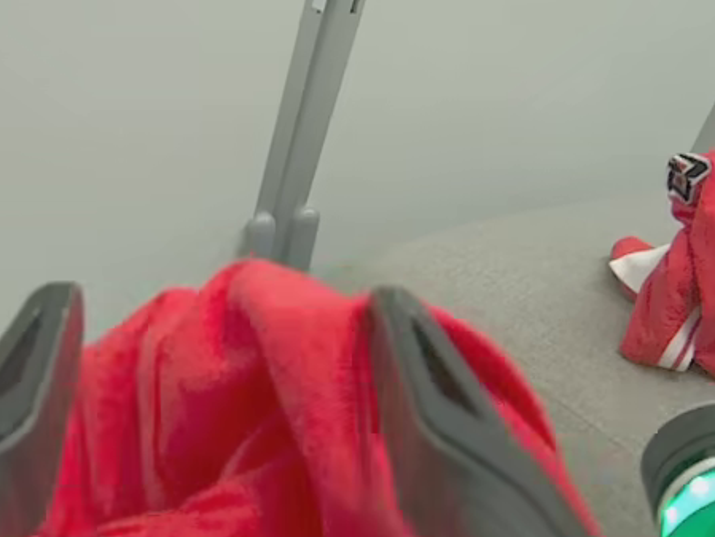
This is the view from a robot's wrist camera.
Prompt: Could you estimate how far point (504,448) is from the camera?
Response: The depth is 8.5 centimeters.

Prompt: depth from camera for the seat located at (534,276)
Response: I'd say 62.0 centimeters.

Prompt: Quick one: depth of point (699,306)?
Response: About 52.6 centimeters.

Prompt: Distance of point (51,196) from the lens?
Response: I'd estimate 67.0 centimeters.

